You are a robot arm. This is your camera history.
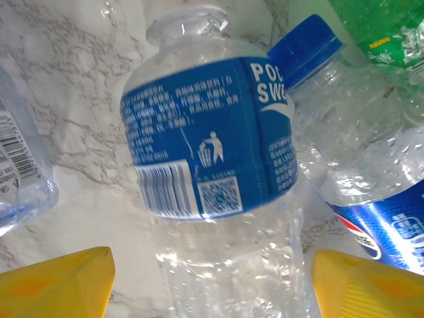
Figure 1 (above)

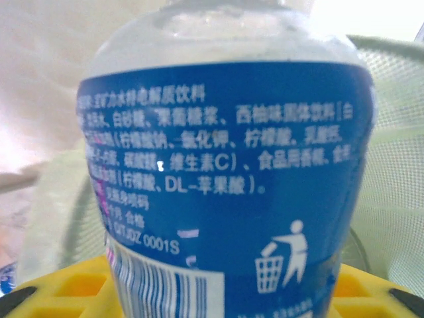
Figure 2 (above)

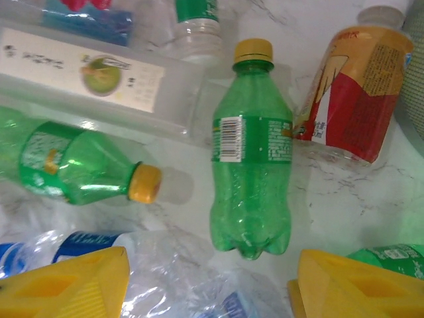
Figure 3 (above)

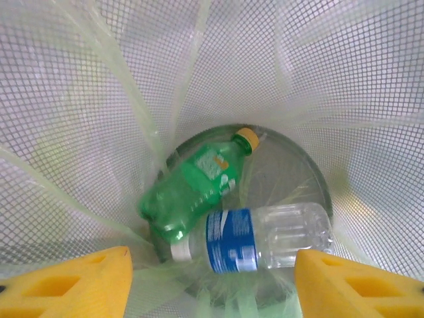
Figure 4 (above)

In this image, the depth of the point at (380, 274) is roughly 7.1 cm.
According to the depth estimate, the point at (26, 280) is 6.7 cm from the camera.
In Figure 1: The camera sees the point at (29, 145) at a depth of 10.9 cm.
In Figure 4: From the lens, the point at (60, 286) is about 7.2 cm away.
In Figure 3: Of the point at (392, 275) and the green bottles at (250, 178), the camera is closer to the point at (392, 275).
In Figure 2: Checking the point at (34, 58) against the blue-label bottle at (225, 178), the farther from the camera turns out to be the point at (34, 58).
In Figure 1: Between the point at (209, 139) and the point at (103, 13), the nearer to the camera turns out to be the point at (209, 139).
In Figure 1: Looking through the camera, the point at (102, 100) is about 13.4 cm away.
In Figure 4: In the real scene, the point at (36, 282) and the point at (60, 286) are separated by 0.7 cm, point to point.
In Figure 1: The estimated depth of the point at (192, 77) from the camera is 8.0 cm.
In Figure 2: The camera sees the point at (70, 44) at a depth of 30.2 cm.
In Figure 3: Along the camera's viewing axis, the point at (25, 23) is 18.9 cm out.
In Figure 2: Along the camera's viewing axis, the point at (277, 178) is 4.9 cm out.
